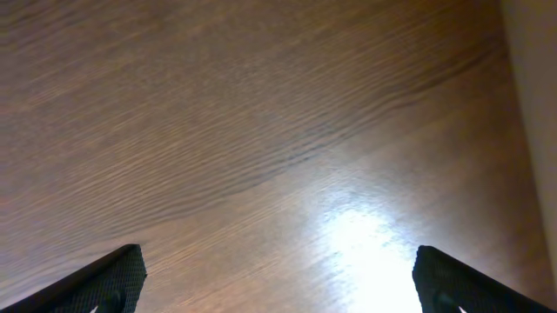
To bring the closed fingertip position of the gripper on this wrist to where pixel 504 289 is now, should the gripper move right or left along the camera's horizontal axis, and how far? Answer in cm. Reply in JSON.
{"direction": "right", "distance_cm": 5.2}

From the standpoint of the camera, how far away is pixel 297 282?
27.9cm

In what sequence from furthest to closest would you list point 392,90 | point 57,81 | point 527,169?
point 527,169, point 392,90, point 57,81

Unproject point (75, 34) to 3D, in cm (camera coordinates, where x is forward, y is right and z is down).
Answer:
(19.8, -14.2, -8.6)

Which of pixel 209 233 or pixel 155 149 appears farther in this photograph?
pixel 209 233

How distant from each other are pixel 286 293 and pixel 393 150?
0.174 m

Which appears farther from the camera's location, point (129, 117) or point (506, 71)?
point (506, 71)

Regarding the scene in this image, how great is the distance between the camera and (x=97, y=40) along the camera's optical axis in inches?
7.93

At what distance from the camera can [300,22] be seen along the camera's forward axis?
22.3 cm

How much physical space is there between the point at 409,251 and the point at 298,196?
0.462 ft

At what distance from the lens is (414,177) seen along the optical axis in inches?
10.80

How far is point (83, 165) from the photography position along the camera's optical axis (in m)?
0.220

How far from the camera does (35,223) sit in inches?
8.81

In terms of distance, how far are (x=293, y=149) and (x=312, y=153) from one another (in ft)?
0.059

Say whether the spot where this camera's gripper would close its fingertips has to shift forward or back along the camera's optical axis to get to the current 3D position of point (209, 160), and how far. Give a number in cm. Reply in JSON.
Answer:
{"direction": "forward", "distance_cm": 14.1}

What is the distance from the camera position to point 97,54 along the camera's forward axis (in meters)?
0.203

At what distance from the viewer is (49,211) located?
0.224 m

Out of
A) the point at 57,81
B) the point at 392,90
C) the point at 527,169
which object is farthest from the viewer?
the point at 527,169

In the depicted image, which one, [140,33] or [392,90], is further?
[392,90]

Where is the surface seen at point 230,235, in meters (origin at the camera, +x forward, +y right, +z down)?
(0.255, -0.041, 0.072)

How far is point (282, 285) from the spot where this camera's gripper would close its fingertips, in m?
0.204

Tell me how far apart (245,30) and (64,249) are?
0.764 feet

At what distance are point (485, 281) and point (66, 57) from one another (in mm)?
261

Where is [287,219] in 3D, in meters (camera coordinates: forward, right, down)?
(0.261, 0.011, 0.059)

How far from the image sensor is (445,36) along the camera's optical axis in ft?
0.808

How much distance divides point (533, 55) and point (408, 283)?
0.247 meters

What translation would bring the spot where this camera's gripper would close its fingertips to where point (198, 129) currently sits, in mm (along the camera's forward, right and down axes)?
(134, -62, -56)
